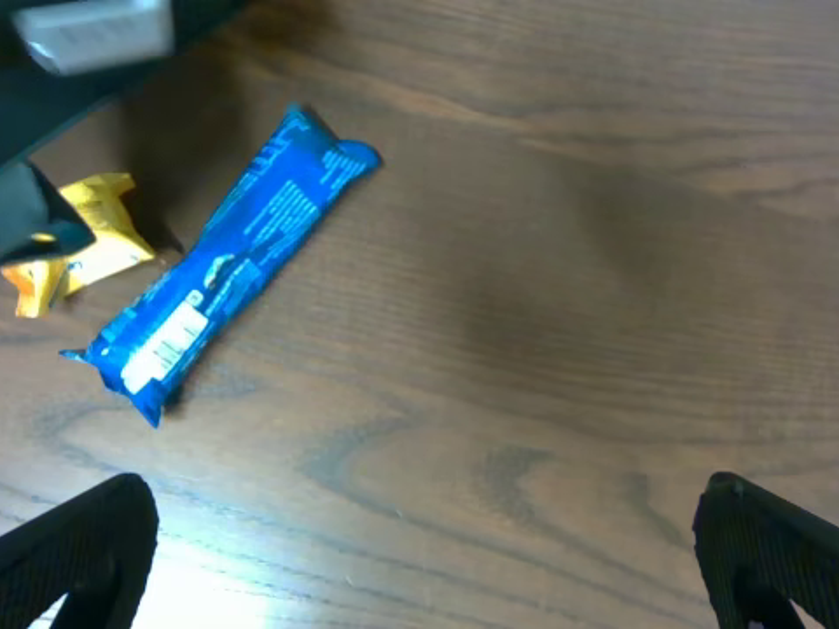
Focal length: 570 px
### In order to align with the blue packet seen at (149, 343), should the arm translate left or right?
left

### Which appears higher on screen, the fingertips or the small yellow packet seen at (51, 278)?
the small yellow packet seen at (51, 278)

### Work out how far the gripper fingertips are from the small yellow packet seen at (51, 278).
27.1 cm

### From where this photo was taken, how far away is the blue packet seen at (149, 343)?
26.4 cm

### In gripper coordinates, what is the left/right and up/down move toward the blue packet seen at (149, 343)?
left by 12.6 cm, down by 5.2 cm

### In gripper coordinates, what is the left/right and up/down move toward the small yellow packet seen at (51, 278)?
left by 18.7 cm, down by 3.2 cm

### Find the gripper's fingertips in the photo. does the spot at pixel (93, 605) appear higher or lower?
lower

